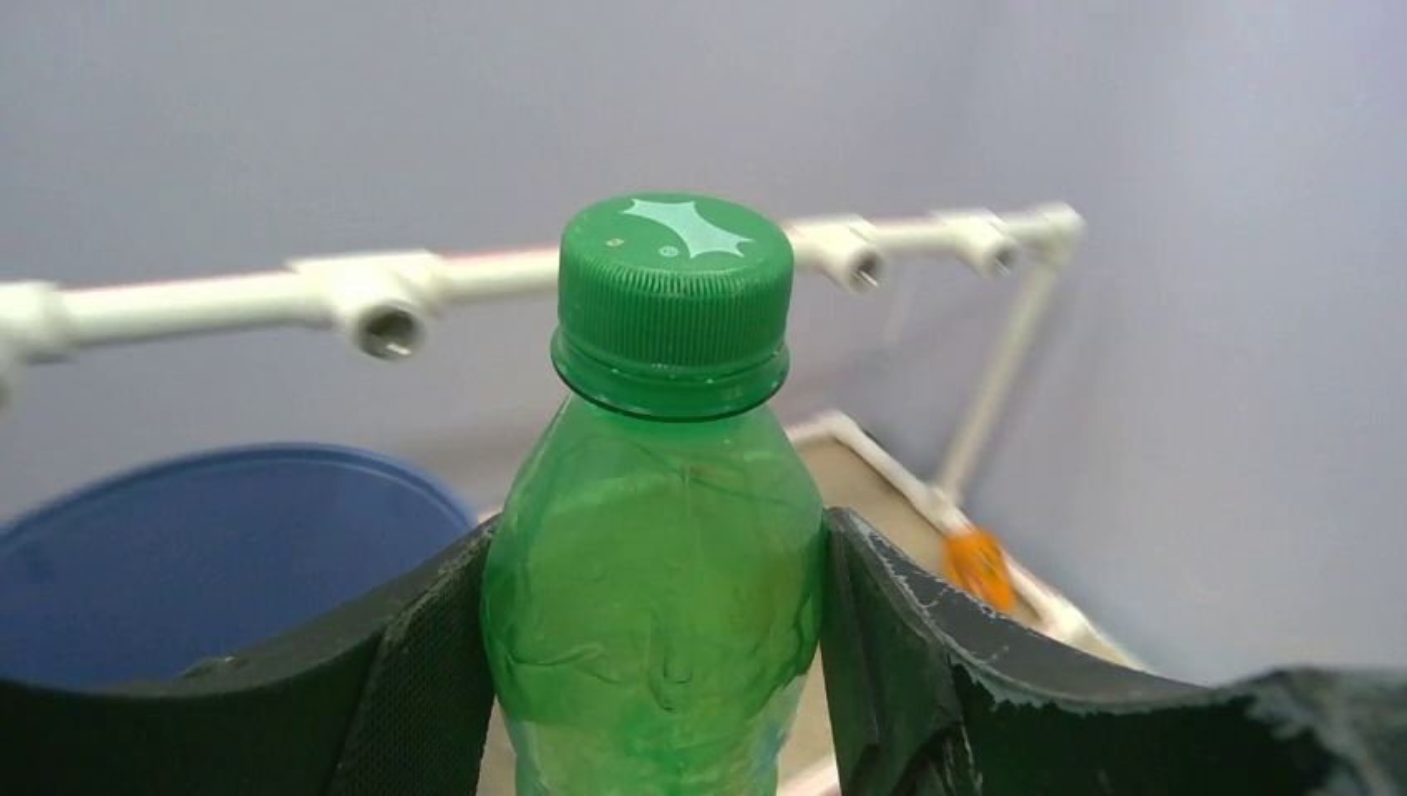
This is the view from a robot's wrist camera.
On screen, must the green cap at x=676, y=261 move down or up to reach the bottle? down
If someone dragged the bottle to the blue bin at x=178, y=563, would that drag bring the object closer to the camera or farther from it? farther
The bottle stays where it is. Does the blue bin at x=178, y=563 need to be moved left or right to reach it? right
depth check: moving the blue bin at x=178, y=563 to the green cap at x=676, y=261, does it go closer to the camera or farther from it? closer
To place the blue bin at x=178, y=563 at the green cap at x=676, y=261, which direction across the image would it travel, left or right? right
